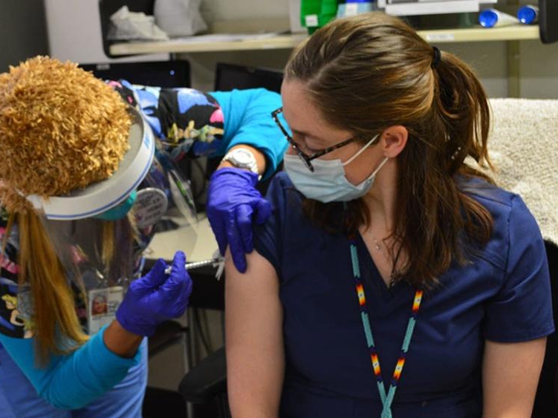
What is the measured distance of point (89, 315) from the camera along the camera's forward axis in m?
1.59

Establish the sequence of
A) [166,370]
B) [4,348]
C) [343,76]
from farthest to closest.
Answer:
[166,370] → [4,348] → [343,76]

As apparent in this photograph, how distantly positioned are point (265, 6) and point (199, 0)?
0.23 meters

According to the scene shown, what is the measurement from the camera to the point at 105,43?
2627 mm

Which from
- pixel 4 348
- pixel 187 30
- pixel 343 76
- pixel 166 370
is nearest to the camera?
pixel 343 76

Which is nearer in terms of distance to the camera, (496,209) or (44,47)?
(496,209)

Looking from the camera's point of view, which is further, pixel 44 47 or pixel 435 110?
pixel 44 47

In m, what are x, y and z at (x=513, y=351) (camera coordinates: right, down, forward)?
(0.40, 0.24, 1.41)

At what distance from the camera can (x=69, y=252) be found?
1.43m

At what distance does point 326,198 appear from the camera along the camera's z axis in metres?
1.37

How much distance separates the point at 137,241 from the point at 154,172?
0.17 m

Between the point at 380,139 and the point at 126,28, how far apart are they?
153 cm

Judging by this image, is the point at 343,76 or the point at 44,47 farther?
the point at 44,47

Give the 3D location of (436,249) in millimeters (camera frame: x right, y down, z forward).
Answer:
(269, 70, 1404)

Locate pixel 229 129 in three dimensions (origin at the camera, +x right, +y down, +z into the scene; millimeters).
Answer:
(-105, -170, 1745)

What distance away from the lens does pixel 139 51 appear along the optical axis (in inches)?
103

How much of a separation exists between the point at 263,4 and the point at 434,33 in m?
0.78

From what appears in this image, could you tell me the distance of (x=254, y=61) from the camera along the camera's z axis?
9.27 feet

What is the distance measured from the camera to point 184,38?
268cm

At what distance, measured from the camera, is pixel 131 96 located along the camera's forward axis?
5.17 ft

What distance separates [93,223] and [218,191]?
24 centimetres

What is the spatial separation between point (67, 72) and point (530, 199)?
3.01 feet

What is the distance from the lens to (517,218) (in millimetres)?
1424
